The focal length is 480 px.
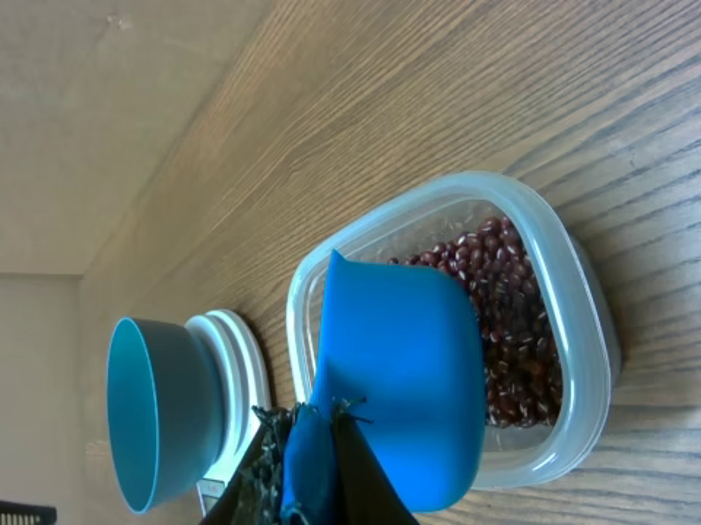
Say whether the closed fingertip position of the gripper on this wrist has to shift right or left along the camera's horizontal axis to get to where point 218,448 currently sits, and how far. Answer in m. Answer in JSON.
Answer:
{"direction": "left", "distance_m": 0.107}

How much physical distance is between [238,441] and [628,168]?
35.5 cm

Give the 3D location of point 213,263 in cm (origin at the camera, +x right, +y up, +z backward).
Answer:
(-15.2, -0.1, -51.8)

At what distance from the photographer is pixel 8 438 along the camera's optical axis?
96.4 cm

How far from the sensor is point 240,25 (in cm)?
45.7

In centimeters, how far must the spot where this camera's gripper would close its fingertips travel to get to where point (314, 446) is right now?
2.2

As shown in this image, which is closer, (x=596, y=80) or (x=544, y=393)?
(x=544, y=393)

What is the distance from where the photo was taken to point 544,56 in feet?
0.765

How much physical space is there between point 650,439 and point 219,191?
1.435 feet

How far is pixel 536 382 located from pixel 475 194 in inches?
3.13

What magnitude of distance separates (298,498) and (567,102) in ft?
0.729

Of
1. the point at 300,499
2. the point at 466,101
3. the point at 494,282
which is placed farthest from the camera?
the point at 466,101

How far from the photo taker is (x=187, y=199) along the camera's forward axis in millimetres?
585

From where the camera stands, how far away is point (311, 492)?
0.208 ft

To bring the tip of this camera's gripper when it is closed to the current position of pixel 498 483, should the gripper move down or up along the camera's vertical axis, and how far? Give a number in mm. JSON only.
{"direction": "down", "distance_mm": 44}

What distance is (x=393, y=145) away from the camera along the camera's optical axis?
310 mm

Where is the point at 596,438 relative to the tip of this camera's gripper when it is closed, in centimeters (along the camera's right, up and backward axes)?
(8.1, -1.9, -5.4)

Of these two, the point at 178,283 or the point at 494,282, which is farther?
the point at 178,283

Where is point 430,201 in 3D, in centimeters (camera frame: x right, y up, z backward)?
(3.2, 2.5, -19.4)

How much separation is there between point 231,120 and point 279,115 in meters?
0.100

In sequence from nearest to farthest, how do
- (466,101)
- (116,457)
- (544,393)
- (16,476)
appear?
(544,393), (466,101), (116,457), (16,476)

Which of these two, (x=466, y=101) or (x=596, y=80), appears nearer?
(x=596, y=80)

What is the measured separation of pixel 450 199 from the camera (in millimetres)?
191

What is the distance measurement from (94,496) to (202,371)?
79.9 centimetres

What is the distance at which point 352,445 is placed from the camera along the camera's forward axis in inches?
2.95

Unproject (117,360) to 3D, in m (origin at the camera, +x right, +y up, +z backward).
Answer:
(-0.236, -0.100, -0.465)

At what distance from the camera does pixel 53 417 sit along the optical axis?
1.030 metres
